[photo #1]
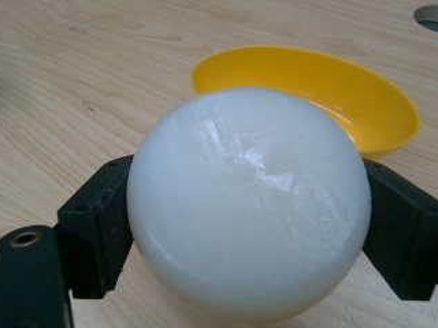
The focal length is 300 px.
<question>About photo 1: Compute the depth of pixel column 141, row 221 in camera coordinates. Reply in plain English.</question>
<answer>About 7.5 centimeters.</answer>
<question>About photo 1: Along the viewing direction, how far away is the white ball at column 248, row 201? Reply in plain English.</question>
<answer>Close to 7.0 centimeters.</answer>
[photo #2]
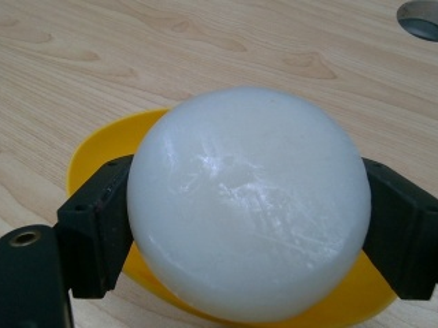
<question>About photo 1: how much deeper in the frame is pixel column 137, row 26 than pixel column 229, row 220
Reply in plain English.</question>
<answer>24.8 centimeters farther.</answer>
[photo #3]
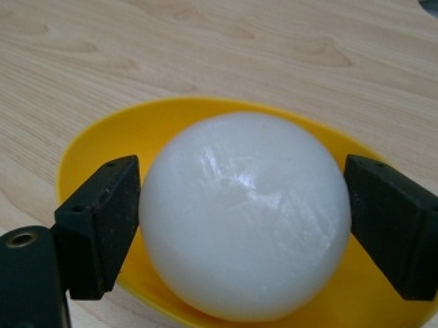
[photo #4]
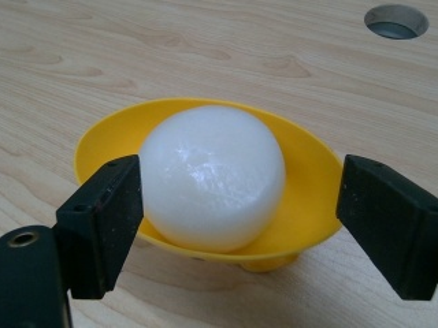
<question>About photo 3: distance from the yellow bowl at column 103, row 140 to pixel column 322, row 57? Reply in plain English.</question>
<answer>Around 15.0 centimeters.</answer>
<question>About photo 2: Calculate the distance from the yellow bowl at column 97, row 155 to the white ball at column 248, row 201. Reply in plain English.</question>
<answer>I'd say 8.2 centimeters.</answer>
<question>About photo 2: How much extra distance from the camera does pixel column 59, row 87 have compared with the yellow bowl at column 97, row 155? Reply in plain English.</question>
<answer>Around 8.6 centimeters, I think.</answer>
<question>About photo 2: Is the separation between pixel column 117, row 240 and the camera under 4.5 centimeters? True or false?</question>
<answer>false</answer>
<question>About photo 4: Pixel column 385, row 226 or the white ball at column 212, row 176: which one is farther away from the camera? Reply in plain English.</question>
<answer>The white ball at column 212, row 176.</answer>
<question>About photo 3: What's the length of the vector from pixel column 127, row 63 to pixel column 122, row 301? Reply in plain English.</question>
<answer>Estimated: 15.0 centimeters.</answer>
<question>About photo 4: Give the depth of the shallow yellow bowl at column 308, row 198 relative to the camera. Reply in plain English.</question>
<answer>Estimated at 14.0 centimeters.</answer>
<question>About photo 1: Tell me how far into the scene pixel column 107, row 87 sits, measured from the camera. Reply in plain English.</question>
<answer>Estimated at 26.3 centimeters.</answer>
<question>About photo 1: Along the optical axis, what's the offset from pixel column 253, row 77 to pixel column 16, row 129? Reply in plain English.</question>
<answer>By about 3.9 centimeters.</answer>
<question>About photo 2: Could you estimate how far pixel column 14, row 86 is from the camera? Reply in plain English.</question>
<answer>Around 21.6 centimeters.</answer>
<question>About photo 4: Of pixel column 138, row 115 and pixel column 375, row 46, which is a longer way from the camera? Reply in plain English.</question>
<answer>Pixel column 375, row 46, I'd say.</answer>
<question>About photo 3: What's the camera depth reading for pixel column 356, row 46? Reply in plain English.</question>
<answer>19.8 centimeters or so.</answer>
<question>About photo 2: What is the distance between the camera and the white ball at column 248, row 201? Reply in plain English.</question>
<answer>Depth: 7.0 centimeters.</answer>
